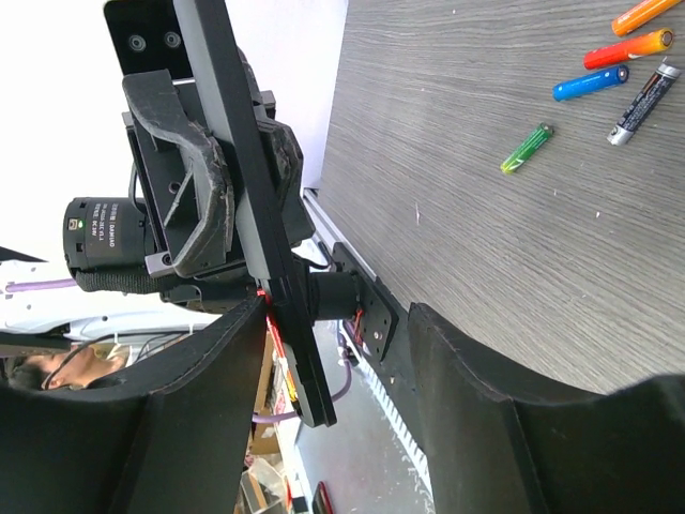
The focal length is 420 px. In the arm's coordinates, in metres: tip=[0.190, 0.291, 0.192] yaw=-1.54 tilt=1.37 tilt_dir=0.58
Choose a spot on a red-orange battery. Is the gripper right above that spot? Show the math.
Red-orange battery: pixel (650, 43)
Spot straight below the gripper: (658, 308)
Offset right in the picture ≈ 0.016 m
Offset up in the picture ≈ 0.132 m
Picture right, in the arm's axes = (cos(yaw), sin(yaw)) = (cos(-1.54), sin(-1.54)) = (0.031, -1.000)
Picture up, in the arm's axes = (-sin(yaw), cos(yaw)) = (1.000, 0.031)
Move = offset right × picture right + offset up × picture up = 0.016 × (0.031, -1.000) + 0.132 × (1.000, 0.031) = (0.132, -0.012) m
New position = tip + move = (0.190, 0.291) + (0.132, -0.012) = (0.322, 0.279) m
Distance to move = √(0.132² + (-0.012)²) = 0.133 m
Lined up (within 0.02 m)? 0.133 ≥ 0.02, so no
